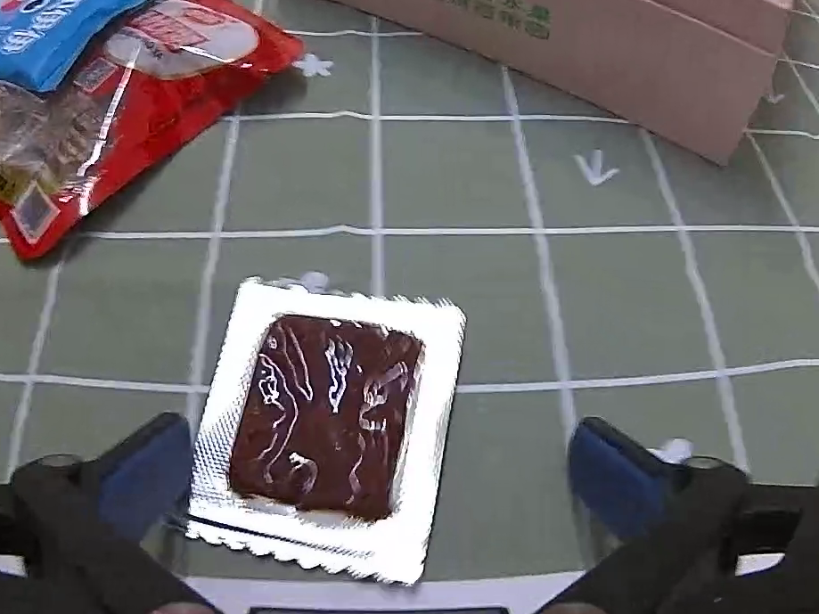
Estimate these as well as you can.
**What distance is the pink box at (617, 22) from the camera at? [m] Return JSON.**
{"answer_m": 0.200}

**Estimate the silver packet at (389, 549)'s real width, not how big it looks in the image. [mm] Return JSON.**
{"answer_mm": 61}

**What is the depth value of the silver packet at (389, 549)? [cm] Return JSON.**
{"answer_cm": 14.5}

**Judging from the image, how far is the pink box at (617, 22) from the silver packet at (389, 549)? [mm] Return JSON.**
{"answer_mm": 174}

